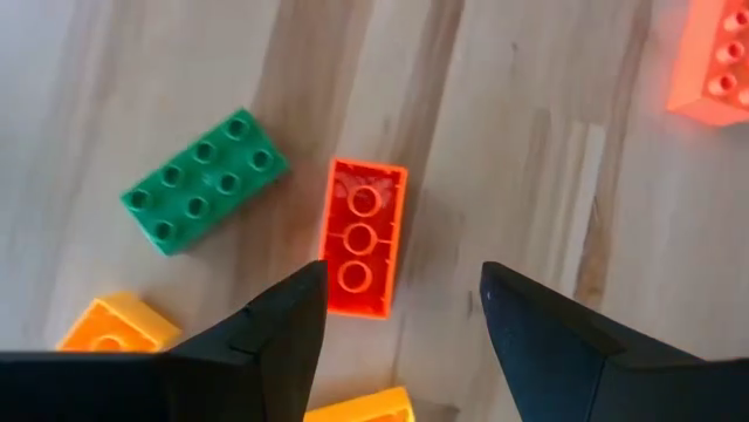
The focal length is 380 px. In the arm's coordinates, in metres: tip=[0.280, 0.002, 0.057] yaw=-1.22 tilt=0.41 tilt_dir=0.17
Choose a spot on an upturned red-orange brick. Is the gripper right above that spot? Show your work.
Upturned red-orange brick: at (362, 238)
Spot straight below the gripper: (392, 267)
Error right in the picture: about -0.012 m
Error up in the picture: about 0.012 m
Picture right, in the arm's axes = (cos(yaw), sin(yaw)) = (cos(-1.22), sin(-1.22)) = (0.344, -0.939)
Picture up, in the arm's axes = (-sin(yaw), cos(yaw)) = (0.939, 0.344)
Move = error right * picture right + error up * picture up = -0.012 * (0.344, -0.939) + 0.012 * (0.939, 0.344) = (0.007, 0.015) m
New position = tip + move = (0.280, 0.002) + (0.007, 0.015) = (0.287, 0.017) m
Distance to move = sqrt(0.007^2 + 0.015^2) = 0.017 m
Lined up (within 0.02 m)? 0.017 < 0.02, so yes
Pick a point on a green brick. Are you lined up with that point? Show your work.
Green brick: at (204, 179)
Spot straight below the gripper: (392, 267)
Error right in the picture: about -0.076 m
Error up in the picture: about 0.036 m
Picture right, in the arm's axes = (cos(yaw), sin(yaw)) = (cos(-1.22), sin(-1.22)) = (0.344, -0.939)
Picture up, in the arm's axes = (-sin(yaw), cos(yaw)) = (0.939, 0.344)
Move = error right * picture right + error up * picture up = -0.076 * (0.344, -0.939) + 0.036 * (0.939, 0.344) = (0.008, 0.084) m
New position = tip + move = (0.280, 0.002) + (0.008, 0.084) = (0.288, 0.086) m
Distance to move = sqrt(0.008^2 + 0.084^2) = 0.084 m
Lined up (within 0.02 m)? 0.084 >= 0.02, so no
